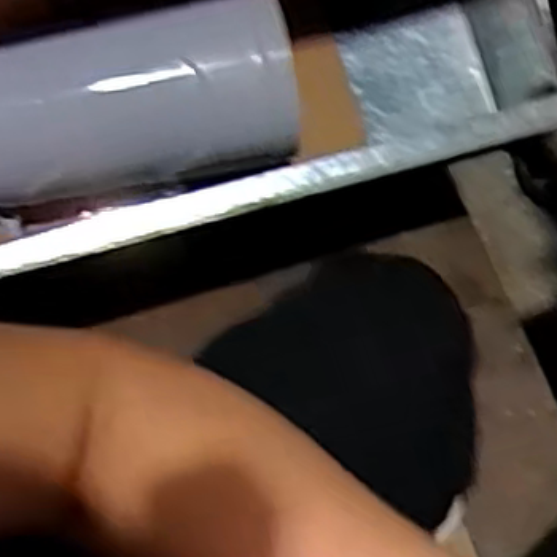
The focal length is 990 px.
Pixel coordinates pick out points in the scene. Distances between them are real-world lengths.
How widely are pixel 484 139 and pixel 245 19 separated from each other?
22.4cm

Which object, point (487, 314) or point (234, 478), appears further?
point (487, 314)

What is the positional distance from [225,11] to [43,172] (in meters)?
0.198

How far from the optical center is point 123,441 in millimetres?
400

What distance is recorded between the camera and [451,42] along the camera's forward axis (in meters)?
1.025

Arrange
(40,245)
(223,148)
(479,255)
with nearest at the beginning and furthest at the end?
1. (40,245)
2. (223,148)
3. (479,255)

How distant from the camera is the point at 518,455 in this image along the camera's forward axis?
962 millimetres

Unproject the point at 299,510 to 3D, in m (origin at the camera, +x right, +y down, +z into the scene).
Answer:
(0.008, 0.091, 0.384)

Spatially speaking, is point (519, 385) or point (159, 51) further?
point (519, 385)

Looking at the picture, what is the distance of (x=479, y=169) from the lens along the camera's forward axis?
1256 mm

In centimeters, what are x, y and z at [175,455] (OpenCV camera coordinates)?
(-4.1, 7.2, 39.9)

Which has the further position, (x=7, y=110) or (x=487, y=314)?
(x=487, y=314)

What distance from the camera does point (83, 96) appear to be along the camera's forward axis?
81.5cm

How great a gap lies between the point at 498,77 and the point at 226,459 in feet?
2.396

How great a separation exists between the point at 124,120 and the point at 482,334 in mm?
406

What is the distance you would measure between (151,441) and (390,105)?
662 mm

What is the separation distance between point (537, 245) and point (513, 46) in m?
0.350

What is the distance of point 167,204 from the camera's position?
81.0 cm

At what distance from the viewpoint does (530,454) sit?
0.960 meters

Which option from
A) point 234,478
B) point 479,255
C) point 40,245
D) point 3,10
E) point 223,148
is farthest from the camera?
point 479,255

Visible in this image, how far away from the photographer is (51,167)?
0.816m

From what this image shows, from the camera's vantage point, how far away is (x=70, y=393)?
0.400 m

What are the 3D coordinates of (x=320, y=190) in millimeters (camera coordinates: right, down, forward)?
(35, -73, 823)
